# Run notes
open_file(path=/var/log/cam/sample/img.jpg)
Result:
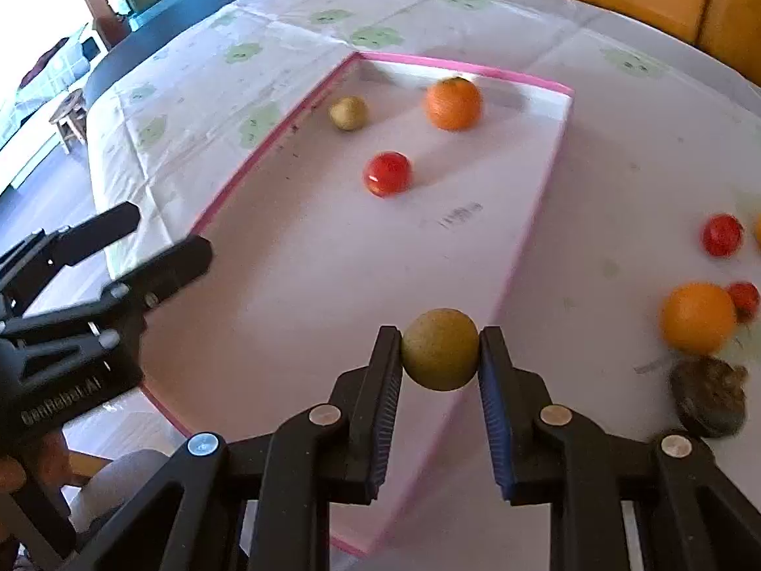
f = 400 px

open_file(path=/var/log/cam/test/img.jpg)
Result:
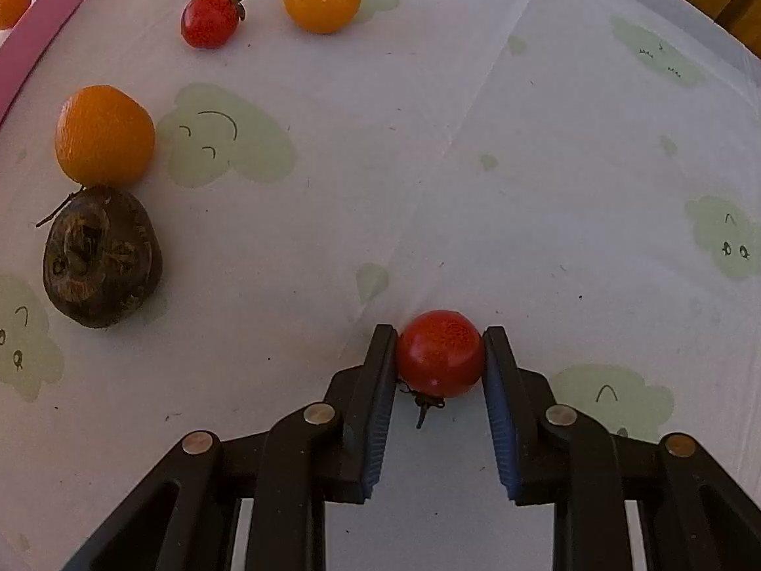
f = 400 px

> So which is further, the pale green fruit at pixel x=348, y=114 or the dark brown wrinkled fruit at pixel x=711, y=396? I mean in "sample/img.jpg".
the pale green fruit
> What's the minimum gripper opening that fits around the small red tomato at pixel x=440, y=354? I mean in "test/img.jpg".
1.0 inches
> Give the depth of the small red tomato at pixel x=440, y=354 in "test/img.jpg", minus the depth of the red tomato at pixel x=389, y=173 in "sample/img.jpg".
-5.3 inches
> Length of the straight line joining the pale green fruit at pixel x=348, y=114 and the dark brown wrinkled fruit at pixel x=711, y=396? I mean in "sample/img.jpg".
11.2 inches
